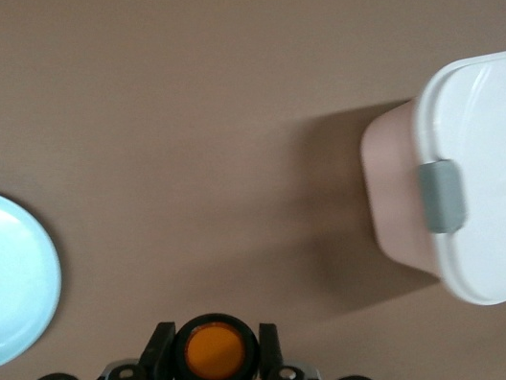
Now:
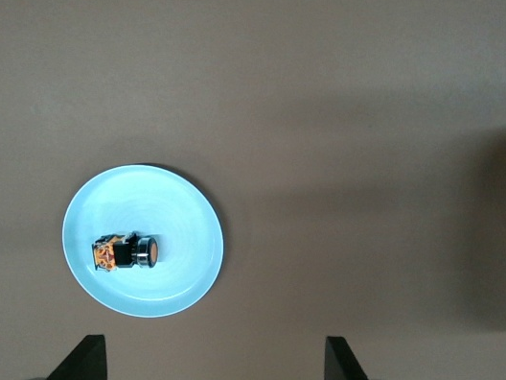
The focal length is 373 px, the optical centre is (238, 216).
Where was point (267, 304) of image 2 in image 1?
[125, 330]
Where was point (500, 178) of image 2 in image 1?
[319, 162]
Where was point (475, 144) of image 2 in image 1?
[289, 134]
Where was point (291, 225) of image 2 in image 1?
[135, 235]
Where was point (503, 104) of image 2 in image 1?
[302, 98]
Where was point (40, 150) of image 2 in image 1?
out of view
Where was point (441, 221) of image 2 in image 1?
[279, 208]
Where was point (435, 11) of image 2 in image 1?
[226, 27]
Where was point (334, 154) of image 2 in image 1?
[164, 157]
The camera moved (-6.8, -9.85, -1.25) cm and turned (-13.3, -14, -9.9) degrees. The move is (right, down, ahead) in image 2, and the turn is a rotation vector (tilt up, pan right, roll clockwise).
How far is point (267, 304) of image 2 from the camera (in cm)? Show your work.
Same point in image 1: (125, 330)
Lens distortion: small
Without the rotation = (125, 330) rotated by (13.3, 14, 9.9) degrees = (213, 225)
Disparity in y = 225 - 304 = -79 px
Pixels from centre = 225 - 216 = 9 px
Depth = (focal length * move down - pixels from centre * move ahead) / disparity = (373 * (-9.85) - 9 * (-1.25)) / (-79) = (-3674.05 - (-11.25)) / (-79) = -3662.8 / (-79) = 46.4 cm
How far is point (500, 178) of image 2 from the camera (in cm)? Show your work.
Same point in image 1: (319, 162)
Lens distortion: small
Without the rotation = (319, 162) rotated by (13.3, 14, 9.9) degrees = (449, 85)
Disparity in y = 85 - 178 = -93 px
Pixels from centre = 85 - 216 = -131 px
Depth = (focal length * move down - pixels from centre * move ahead) / disparity = (373 * (-9.85) - (-131) * (-1.25)) / (-93) = (-3674.05 - 163.75) / (-93) = -3837.8 / (-93) = 41.3 cm
